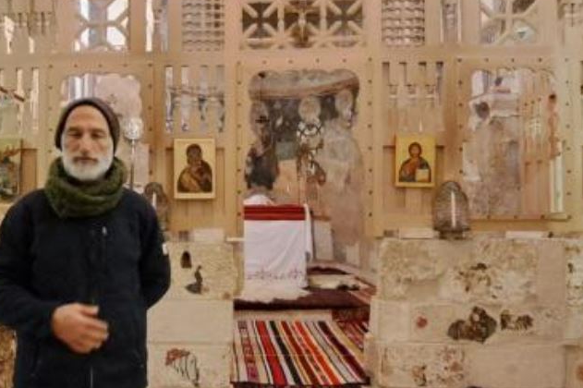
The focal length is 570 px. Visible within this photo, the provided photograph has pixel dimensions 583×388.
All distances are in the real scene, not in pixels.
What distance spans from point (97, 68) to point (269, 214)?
5.20 metres

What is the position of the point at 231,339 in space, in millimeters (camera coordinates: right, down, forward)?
(-437, 1050, 4074)

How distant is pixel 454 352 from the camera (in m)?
4.06

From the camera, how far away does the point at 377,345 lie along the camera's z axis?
4.07 m

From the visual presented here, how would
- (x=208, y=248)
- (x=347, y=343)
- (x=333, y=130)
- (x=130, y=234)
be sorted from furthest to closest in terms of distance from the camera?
(x=333, y=130), (x=347, y=343), (x=208, y=248), (x=130, y=234)

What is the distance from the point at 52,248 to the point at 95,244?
0.52ft

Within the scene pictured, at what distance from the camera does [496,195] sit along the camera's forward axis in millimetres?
7062

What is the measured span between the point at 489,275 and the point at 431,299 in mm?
437

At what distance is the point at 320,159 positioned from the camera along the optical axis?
1130cm

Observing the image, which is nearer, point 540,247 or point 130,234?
point 130,234

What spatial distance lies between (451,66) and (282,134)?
23.7ft

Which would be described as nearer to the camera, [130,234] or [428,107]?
[130,234]

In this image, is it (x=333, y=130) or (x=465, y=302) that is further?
(x=333, y=130)

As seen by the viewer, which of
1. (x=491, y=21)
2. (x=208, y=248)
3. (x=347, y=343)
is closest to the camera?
(x=208, y=248)

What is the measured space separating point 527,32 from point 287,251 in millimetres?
4519

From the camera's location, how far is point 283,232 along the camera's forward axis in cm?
886

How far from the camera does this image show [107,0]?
4.84 meters

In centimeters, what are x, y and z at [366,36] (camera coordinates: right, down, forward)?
(55, -117, 426)

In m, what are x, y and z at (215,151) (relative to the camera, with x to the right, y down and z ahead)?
(-0.57, -0.32, 4.21)

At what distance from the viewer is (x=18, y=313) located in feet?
6.28

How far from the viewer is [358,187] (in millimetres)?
10751

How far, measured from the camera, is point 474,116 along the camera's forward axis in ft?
22.9

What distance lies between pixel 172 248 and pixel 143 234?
180 centimetres
